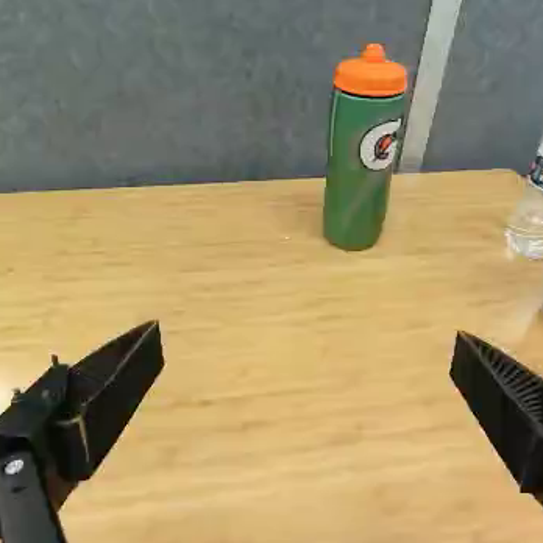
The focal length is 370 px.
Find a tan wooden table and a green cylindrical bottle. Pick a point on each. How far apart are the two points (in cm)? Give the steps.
Tan wooden table: pixel (261, 378), depth: about 33.0 cm
Green cylindrical bottle: pixel (351, 183), depth: about 40.4 cm
Offset across the image: about 20.7 cm
Depth offset = 40.4 - 33.0 = 7.4 cm
Straight-line distance = sqrt(offset across the image^2 + depth offset^2) = sqrt(20.7^2 + 7.4^2) = 22.0 cm
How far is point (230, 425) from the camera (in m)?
0.298
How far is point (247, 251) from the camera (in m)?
0.458
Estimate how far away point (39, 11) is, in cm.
43.4
